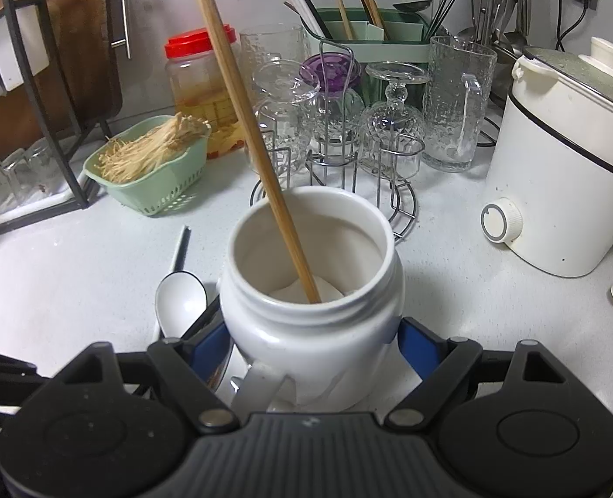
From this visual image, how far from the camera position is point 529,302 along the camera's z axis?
231 millimetres

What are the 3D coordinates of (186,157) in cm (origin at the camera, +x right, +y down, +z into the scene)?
(-12.1, -9.2, 30.0)

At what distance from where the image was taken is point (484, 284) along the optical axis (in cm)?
24.7

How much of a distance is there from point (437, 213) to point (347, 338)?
0.249 m

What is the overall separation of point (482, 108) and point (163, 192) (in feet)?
1.114

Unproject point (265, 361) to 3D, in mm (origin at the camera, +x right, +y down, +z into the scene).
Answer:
(-15, 40, 109)

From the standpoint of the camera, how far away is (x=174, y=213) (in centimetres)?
33.0

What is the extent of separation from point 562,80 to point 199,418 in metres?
0.267

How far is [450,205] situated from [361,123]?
0.421 ft

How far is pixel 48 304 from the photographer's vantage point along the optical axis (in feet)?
0.819

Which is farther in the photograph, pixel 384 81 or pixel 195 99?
pixel 195 99

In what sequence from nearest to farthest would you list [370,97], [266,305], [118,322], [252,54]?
[266,305], [118,322], [370,97], [252,54]

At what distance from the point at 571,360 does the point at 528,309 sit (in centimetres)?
6.3

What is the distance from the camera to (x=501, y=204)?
0.245m

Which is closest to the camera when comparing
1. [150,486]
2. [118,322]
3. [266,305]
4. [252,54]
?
[150,486]

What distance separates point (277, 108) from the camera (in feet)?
0.865

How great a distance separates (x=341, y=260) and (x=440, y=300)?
0.433 feet

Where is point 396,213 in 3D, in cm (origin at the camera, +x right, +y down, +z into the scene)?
(8.9, -3.5, 30.7)

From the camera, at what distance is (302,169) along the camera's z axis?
1.103ft

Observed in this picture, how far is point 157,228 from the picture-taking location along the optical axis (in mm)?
314

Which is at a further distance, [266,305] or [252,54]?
[252,54]

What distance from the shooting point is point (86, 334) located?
0.229 m

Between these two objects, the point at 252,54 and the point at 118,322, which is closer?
the point at 118,322
